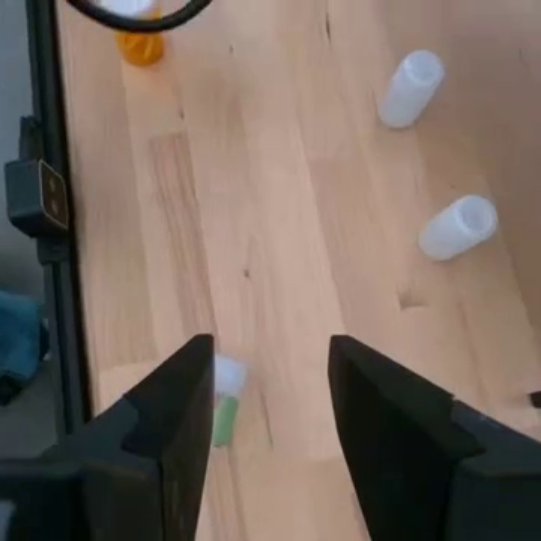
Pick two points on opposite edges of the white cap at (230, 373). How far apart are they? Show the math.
Physical span ≈ 2.5 cm
Endpoints: (230, 358), (230, 395)
Apparent span = 395 - 358 = 37 px
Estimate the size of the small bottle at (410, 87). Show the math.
Physical span ≈ 6.4 cm
Endpoints: (387, 125), (433, 53)
Apparent span = √((433 - 387)² + (125 - 53)²) = 85 px
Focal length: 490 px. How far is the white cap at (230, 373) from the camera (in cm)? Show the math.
Distance from the camera = focal length × physical span / apparent span = 490 × 2.5 / 37 = 33.1 cm
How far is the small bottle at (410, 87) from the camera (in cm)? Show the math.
Distance from the camera = focal length × physical span / apparent span = 490 × 6.4 / 85 = 36.9 cm
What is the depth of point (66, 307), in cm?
37.1
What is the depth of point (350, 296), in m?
0.374
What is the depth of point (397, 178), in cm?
39.6
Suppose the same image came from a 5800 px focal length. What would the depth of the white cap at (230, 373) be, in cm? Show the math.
Distance from the camera = focal length × physical span / apparent span = 5800 × 2.5 / 37 = 391.9 cm
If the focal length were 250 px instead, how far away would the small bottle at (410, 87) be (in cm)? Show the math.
Distance from the camera = focal length × physical span / apparent span = 250 × 6.4 / 85 = 18.8 cm
